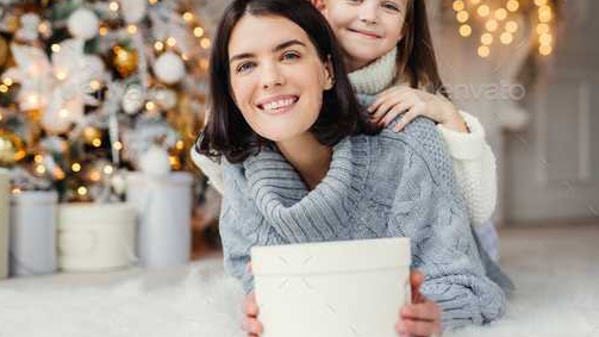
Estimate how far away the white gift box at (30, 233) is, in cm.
169.0
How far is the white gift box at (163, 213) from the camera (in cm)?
189.5
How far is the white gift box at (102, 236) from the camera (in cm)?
178.1
